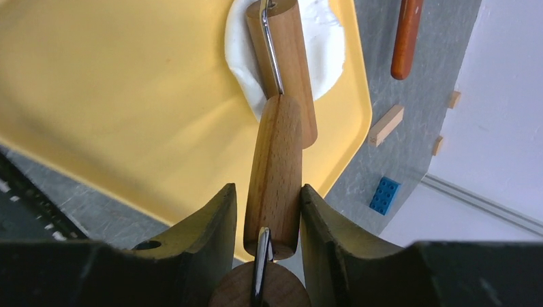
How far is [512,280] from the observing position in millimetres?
32

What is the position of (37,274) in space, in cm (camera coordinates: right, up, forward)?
(-2.6, -1.3, 3.2)

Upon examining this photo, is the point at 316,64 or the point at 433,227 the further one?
the point at 433,227

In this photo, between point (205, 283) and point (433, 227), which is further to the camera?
point (433, 227)

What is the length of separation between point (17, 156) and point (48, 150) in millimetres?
12

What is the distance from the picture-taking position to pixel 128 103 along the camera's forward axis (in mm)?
154

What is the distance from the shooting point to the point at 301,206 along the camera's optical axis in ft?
0.419

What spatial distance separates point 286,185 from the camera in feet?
0.434

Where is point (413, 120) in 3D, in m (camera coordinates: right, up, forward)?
(0.259, 0.060, 0.539)

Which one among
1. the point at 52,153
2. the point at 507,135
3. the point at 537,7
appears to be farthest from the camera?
the point at 507,135

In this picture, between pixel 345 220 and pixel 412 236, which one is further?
pixel 412 236

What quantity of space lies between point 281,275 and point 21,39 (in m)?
0.133

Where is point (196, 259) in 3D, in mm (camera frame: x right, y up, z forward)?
(-17, -24, 67)

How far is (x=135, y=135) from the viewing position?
16.4 centimetres

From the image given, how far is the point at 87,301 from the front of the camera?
3.3 centimetres

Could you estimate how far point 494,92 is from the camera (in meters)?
0.625

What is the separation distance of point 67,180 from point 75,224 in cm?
2.9

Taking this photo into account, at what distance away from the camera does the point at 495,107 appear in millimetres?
640

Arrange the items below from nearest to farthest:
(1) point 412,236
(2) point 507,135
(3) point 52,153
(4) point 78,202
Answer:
(3) point 52,153, (4) point 78,202, (2) point 507,135, (1) point 412,236

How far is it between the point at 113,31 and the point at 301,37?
9.7 centimetres

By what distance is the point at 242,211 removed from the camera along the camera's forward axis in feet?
0.877

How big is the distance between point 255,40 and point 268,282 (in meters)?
0.127

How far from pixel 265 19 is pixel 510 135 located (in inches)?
28.78
